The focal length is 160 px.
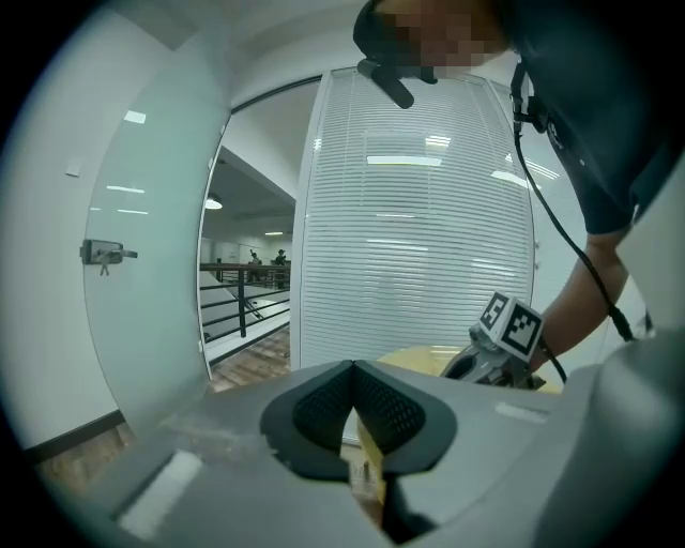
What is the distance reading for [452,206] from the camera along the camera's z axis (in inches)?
23.25

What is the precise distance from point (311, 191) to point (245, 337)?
73.91 inches

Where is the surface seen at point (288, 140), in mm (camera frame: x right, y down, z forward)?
(-855, -2065, 1970)

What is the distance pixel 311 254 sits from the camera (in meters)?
0.707

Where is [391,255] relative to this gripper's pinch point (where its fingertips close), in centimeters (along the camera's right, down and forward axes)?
(18.4, -13.8, 53.9)

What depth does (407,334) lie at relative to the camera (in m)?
0.643

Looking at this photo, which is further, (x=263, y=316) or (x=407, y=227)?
(x=263, y=316)

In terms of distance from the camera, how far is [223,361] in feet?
4.229

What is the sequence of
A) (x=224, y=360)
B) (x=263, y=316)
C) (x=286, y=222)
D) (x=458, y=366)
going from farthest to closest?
(x=286, y=222), (x=263, y=316), (x=224, y=360), (x=458, y=366)

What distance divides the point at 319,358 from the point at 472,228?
0.909 meters

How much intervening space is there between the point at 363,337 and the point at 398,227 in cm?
49.6

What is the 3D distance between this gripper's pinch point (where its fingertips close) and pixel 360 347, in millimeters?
635

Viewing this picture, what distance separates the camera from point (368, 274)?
26.31 inches

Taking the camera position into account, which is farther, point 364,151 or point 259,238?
point 259,238

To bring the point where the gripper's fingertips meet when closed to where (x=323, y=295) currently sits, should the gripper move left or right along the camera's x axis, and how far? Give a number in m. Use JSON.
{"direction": "left", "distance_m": 0.100}

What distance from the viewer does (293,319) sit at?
28.39 inches

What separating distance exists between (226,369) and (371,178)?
6.097 ft

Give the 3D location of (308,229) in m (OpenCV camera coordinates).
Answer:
(-0.162, -0.209, 0.706)

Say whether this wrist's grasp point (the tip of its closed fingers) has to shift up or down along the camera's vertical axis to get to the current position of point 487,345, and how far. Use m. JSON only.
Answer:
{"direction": "down", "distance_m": 0.066}

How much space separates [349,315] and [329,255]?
275 millimetres

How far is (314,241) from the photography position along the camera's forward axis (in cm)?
70.4

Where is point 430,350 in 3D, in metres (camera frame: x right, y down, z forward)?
(0.332, 0.288, 0.548)

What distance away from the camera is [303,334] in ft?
2.376

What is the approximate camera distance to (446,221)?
1.965 ft

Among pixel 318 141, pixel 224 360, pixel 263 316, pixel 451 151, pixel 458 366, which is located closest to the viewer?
pixel 458 366

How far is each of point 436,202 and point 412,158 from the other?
23.7cm

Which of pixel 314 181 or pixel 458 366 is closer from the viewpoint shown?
pixel 458 366
